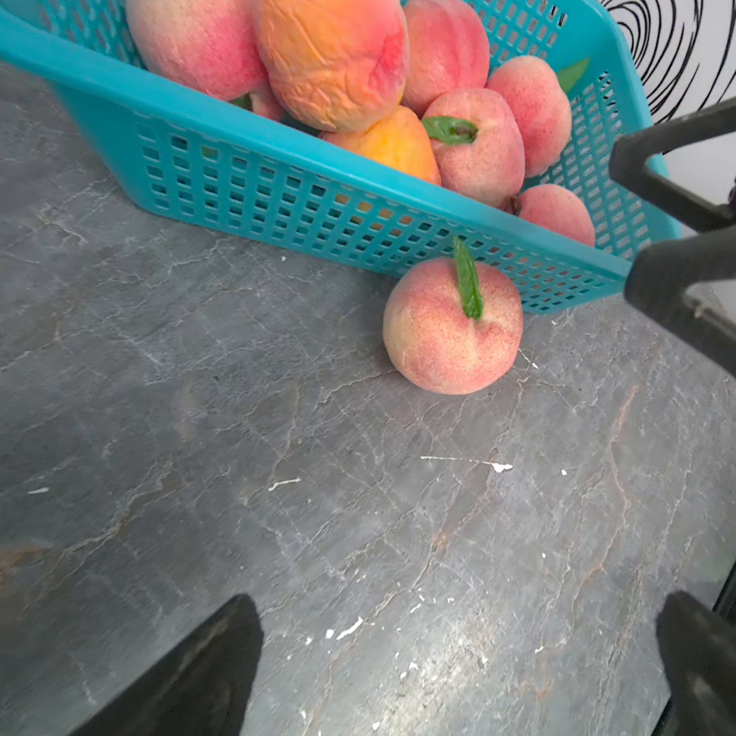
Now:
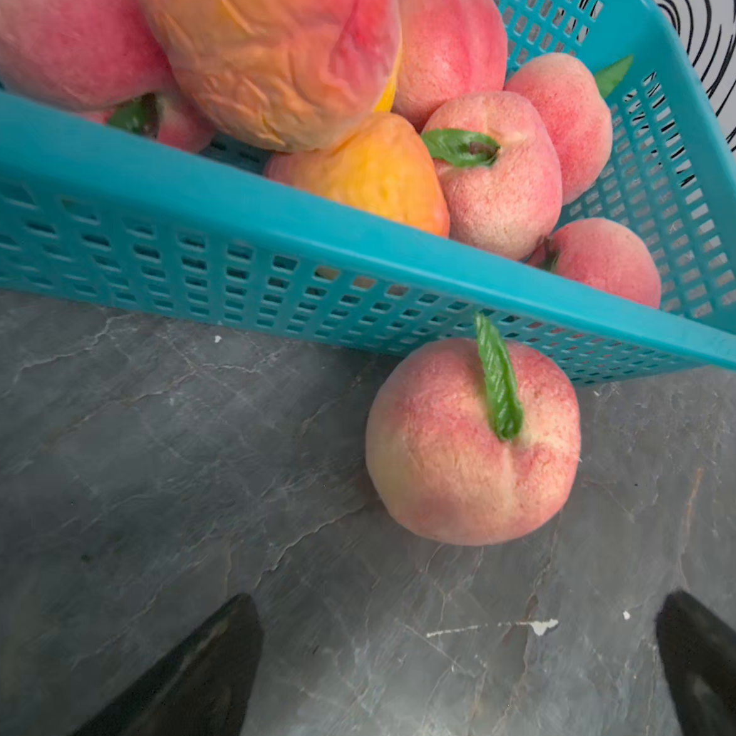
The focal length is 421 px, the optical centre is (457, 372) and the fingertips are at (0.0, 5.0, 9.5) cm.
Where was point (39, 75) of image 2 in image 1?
[194, 83]
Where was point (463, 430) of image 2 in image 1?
[444, 307]
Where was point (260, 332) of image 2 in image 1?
[310, 254]
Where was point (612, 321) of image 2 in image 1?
[549, 245]
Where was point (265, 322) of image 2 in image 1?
[311, 244]
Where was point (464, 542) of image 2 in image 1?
[445, 387]
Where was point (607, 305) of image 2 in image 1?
[546, 235]
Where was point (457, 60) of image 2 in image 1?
[450, 64]
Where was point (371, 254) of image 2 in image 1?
[387, 186]
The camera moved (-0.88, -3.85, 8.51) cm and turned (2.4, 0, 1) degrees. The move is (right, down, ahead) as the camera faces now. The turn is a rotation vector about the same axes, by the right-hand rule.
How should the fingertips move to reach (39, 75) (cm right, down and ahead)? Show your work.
Same point in image 1: (194, 83)
Lens distortion: small
Corrected for the turn = (194, 83) rotated by (-2.4, 0, -1) degrees = (196, 113)
Disparity in x = 196 - 39 = 157 px
Pixels from centre = 196 - 457 = -261 px
Depth = (focal length × move right - pixels from centre × move ahead) / disparity = (421 × (-0.88) - (-261) × 8.51) / 157 = (-370.48 - (-2221.11)) / 157 = 1850.63 / 157 = 11.8 cm
Right of the camera ≈ -11.8 cm
Down from the camera ≈ -7.9 cm
Offset = (right, down, depth) - fingertips = (-11.8, -7.9, 11.8) - (0.0, 5.0, 9.5) = (-11.8, -12.9, 2.3) cm
Would closing now pinch that exact spot? no
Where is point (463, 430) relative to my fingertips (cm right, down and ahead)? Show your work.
Same point in image 1: (444, 307)
Lens distortion: small, but non-square pixels can throw off triangulation
Depth by eye ≈ 13.1 cm
Right of the camera = (x - centre x) × depth / focal length = (463 - 457) × 13.1 / 421 = 0.2 cm
Down from the camera = (y - centre y) × depth / focal length = (430 - 372) × 13.1 / 421 = 1.8 cm
Offset = (right, down, depth) - fingertips = (0.2, 1.8, 13.1) - (0.0, 5.0, 9.5) = (0.2, -3.2, 3.6) cm
Would closing now pinch that exact spot? no
